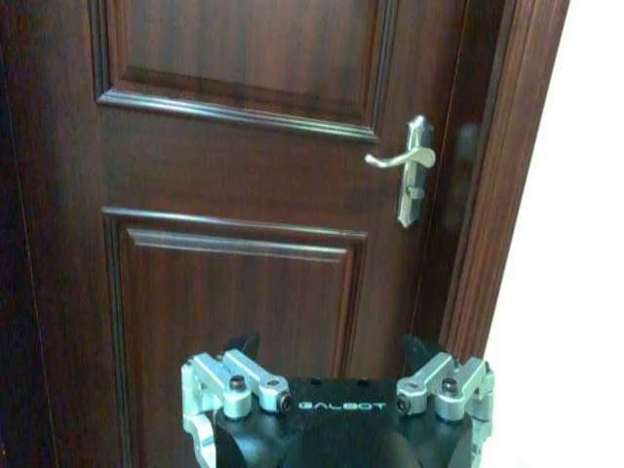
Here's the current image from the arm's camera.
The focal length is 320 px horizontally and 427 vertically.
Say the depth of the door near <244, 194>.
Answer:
Roughly 53.1 cm.
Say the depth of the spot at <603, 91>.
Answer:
Roughly 47.5 cm.
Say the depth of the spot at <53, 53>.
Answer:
Roughly 44.8 cm.
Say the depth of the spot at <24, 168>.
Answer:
Roughly 47.4 cm.
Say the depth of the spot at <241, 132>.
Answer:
Roughly 50.8 cm.
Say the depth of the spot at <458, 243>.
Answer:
Roughly 50.2 cm.
